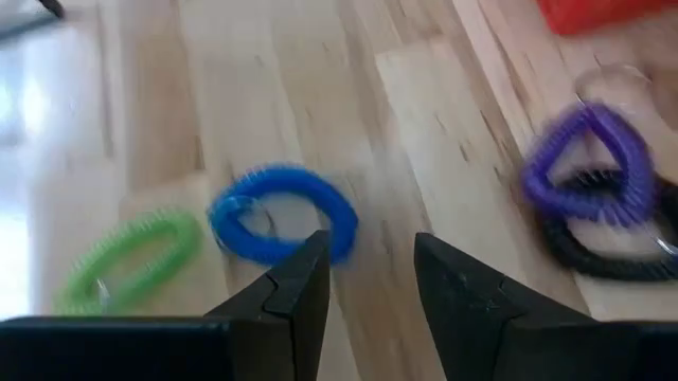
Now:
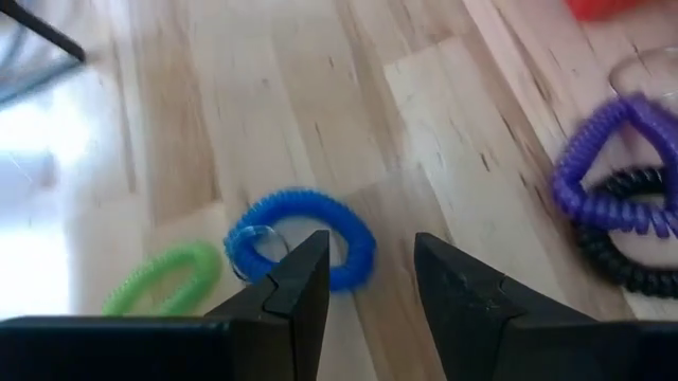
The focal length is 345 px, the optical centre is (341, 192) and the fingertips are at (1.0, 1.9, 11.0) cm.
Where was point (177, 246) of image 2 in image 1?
[156, 214]
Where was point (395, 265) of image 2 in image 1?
[375, 243]
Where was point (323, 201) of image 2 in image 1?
[310, 179]
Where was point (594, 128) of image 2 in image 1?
[561, 130]
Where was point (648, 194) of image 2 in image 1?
[604, 191]
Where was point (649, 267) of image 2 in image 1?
[598, 252]
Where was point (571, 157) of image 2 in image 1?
[541, 154]
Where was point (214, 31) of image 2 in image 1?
[208, 2]
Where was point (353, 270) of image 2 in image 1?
[335, 245]
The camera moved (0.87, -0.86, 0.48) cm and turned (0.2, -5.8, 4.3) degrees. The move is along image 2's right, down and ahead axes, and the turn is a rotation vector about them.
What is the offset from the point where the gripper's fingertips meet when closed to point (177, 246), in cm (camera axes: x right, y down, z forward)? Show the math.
In image 1: (156, 214)
Lens distortion: small
Corrected for the turn = (156, 214) rotated by (-0.2, 5.8, -4.3) degrees = (201, 226)
Shift in x = 201 - 177 = 24 px
Pixels from centre = 201 - 341 = -140 px
Depth = (focal length * move right - pixels from centre * move ahead) / shift = (345 * 0.87 - (-140) * 0.48) / 24 = (300.15 - (-67.2)) / 24 = 367.35 / 24 = 15.3 cm
Right of the camera = (x - centre x) * depth / focal length = (177 - 341) * 15.3 / 345 = -7.3 cm
Down from the camera = (y - centre y) * depth / focal length = (246 - 192) * 15.3 / 345 = 2.4 cm
From the fingertips = (right, down, depth) - fingertips = (-7.3, 2.4, 15.3) - (1.0, 1.9, 11.0) = (-8.3, 0.5, 4.3) cm
Between the fingers? no
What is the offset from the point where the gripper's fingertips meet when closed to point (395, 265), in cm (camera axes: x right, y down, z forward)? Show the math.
In image 1: (375, 243)
Lens distortion: small
Corrected for the turn = (375, 243) rotated by (-0.2, 5.8, -4.3) degrees = (415, 241)
Shift in y = 241 - 265 = -24 px
Pixels from centre = 241 - 192 = 49 px
Depth = (focal length * move down - pixels from centre * move ahead) / shift = (345 * (-0.86) - 49 * 0.48) / (-24) = (-296.7 - 23.52) / (-24) = -320.22 / (-24) = 13.3 cm
Right of the camera = (x - centre x) * depth / focal length = (395 - 341) * 13.3 / 345 = 2.1 cm
Down from the camera = (y - centre y) * depth / focal length = (265 - 192) * 13.3 / 345 = 2.8 cm
From the fingertips = (right, down, depth) - fingertips = (2.1, 2.8, 13.3) - (1.0, 1.9, 11.0) = (1.1, 0.9, 2.3) cm
Between the fingers? no
